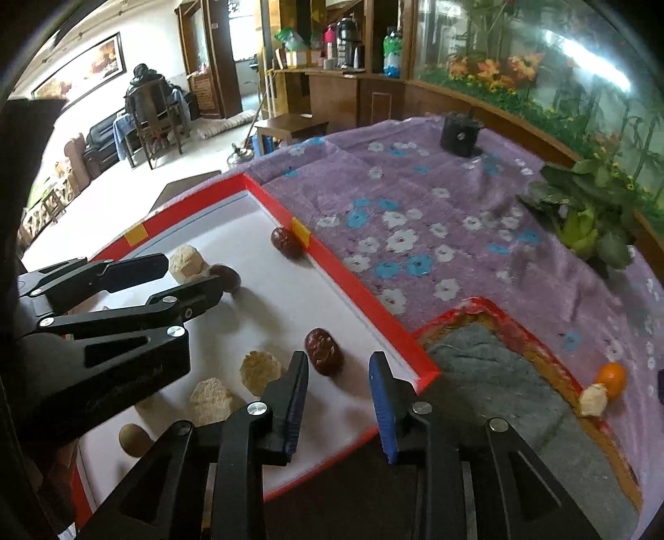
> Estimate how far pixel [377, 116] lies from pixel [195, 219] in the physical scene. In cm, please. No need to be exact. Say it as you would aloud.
One hundred thirty-three centimetres
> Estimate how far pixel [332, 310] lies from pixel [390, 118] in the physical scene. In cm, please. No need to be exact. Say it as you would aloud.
One hundred forty centimetres
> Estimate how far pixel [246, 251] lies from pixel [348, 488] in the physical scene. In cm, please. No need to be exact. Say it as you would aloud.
Eighteen centimetres
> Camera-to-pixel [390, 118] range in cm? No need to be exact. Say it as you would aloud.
One hundred thirteen centimetres
